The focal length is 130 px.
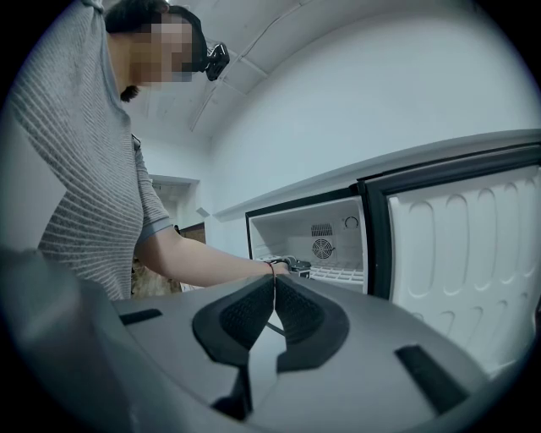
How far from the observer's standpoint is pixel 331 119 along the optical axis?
76.9cm

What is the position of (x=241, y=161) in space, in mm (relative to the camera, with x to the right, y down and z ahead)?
(-408, -657, 1516)

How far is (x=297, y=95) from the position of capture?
0.942 m

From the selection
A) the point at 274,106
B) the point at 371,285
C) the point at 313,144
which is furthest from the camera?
the point at 274,106

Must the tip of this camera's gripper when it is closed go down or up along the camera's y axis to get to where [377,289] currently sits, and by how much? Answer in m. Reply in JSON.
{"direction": "down", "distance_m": 0.074}

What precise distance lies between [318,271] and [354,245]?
165 millimetres

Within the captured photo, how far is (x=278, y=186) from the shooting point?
1125 mm

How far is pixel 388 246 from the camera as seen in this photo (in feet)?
0.494

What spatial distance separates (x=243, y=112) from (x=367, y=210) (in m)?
2.037

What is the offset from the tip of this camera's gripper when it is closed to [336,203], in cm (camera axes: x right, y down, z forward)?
(14.4, -7.5, 16.0)

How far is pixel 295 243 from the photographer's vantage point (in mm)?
579

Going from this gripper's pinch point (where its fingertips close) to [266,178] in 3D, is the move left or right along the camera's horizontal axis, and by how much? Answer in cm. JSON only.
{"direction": "left", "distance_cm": 6.3}

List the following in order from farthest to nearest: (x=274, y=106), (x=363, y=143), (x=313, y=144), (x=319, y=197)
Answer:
1. (x=274, y=106)
2. (x=313, y=144)
3. (x=363, y=143)
4. (x=319, y=197)

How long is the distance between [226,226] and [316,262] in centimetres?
177.8

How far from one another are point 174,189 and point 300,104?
192.84 inches

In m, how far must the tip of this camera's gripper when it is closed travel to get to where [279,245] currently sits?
0.465

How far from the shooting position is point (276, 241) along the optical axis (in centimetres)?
55.4

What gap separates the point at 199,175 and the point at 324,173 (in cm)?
214.2

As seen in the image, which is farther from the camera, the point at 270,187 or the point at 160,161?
the point at 160,161

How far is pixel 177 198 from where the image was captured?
4.371m

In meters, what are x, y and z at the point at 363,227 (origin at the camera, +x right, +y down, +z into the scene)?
(0.184, 0.030, 0.230)

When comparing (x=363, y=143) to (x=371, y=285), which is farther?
(x=363, y=143)

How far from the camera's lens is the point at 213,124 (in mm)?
2006

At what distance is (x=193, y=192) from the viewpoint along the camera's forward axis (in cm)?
312.2

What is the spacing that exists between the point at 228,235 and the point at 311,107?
1.960 meters

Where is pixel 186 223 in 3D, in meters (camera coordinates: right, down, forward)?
(-2.792, 0.326, 3.625)

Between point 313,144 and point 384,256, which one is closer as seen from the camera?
point 384,256
